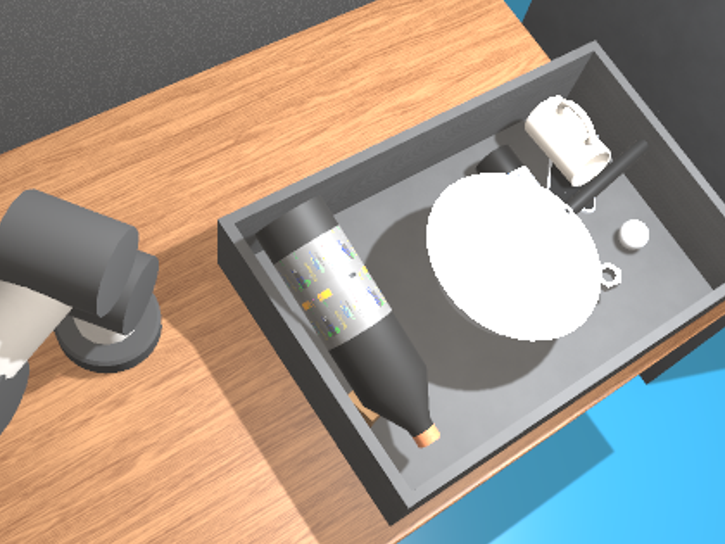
From the pan at (518, 253), how far is the ball at (634, 235)?
A. 0.29 m B. 0.19 m
B.
What's the distance from my viewpoint to the bottle at (351, 316)?
A. 1.05 m B. 0.55 m C. 3.77 m D. 1.99 m
A.
please estimate depth for the pan at (518, 253)
A. 1.22 m B. 0.65 m
A.
Less than 1 m between the lens and the ball at (634, 235)?
A. Yes B. No
B.
What's the distance from my viewpoint to the mug at (568, 139)?
A. 0.75 m B. 1.24 m
B.
What depth does the camera see the spot at pixel (123, 318) at?
A. 0.51 m B. 1.00 m
B.
Which is more close to camera, the spot at pixel (491, 448) or the spot at pixel (204, 216)?
A. the spot at pixel (491, 448) B. the spot at pixel (204, 216)
A.
